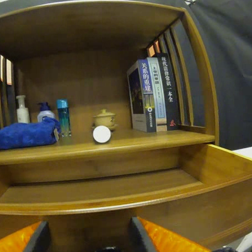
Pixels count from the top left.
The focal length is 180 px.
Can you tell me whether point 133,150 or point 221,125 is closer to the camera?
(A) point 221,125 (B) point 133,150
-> (B)
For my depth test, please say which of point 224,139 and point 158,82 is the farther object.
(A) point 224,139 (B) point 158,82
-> (A)
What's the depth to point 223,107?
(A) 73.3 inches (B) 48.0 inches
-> (B)
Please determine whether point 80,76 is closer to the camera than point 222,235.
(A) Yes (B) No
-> (B)
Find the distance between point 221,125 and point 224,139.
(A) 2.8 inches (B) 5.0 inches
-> (B)
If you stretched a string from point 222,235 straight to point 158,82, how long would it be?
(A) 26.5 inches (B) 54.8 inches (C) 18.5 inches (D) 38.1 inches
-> (C)
